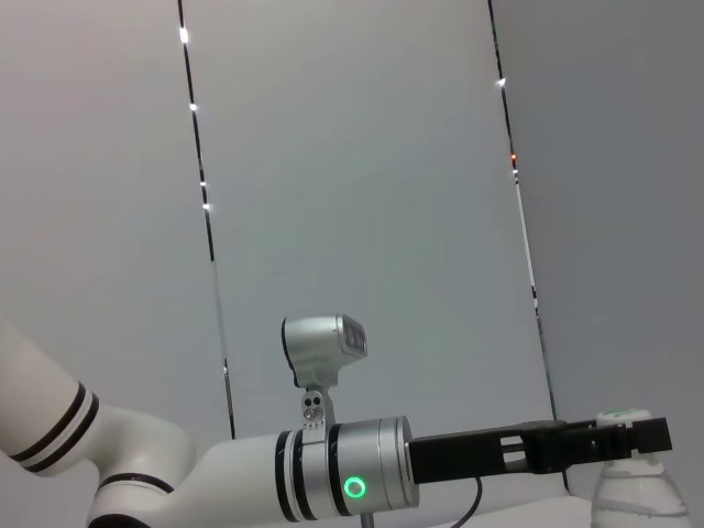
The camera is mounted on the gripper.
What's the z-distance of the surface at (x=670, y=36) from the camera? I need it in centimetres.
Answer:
61.4 centimetres
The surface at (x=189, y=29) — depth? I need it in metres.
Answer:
0.790 metres
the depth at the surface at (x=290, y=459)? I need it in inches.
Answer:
16.2 inches
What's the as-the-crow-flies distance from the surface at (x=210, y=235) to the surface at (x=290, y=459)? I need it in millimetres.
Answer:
418 millimetres
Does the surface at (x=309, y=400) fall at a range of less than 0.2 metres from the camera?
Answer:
Nope
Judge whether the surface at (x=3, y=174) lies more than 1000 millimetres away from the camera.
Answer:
Nope
